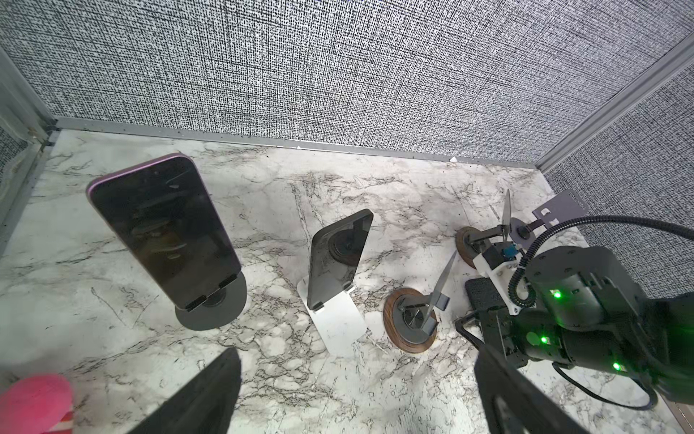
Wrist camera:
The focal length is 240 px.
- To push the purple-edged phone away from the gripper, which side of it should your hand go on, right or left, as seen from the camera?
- right
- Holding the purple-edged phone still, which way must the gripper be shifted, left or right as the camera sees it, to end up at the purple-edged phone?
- left
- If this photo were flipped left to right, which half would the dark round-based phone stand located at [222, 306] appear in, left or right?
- right
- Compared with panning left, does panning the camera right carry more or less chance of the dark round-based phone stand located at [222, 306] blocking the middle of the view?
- less
